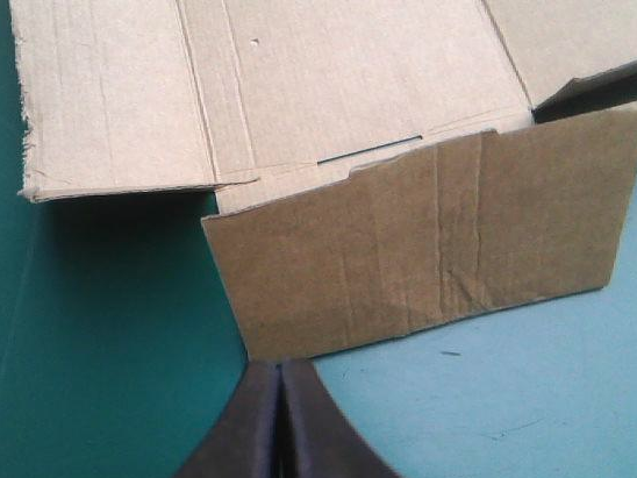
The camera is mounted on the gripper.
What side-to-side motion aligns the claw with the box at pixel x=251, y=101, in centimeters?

1.1 cm left

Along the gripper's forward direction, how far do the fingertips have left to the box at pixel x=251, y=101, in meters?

About 0.242 m

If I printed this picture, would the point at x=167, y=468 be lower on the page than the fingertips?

Yes

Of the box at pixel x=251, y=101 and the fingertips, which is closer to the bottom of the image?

The fingertips

